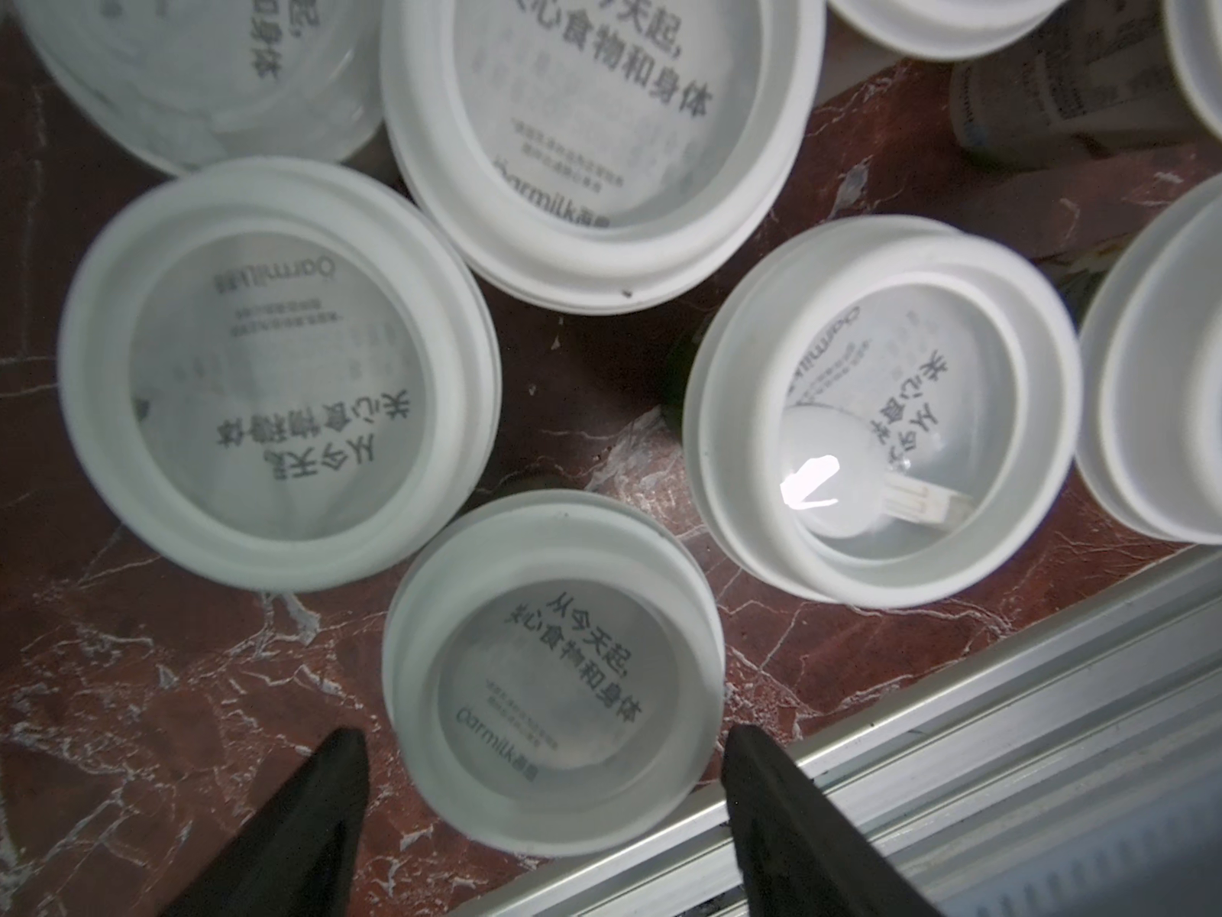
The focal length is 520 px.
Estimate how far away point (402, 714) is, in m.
0.096
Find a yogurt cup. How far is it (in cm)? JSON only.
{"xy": [278, 351], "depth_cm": 9.2}
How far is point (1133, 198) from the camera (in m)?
0.167
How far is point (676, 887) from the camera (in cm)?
20.8
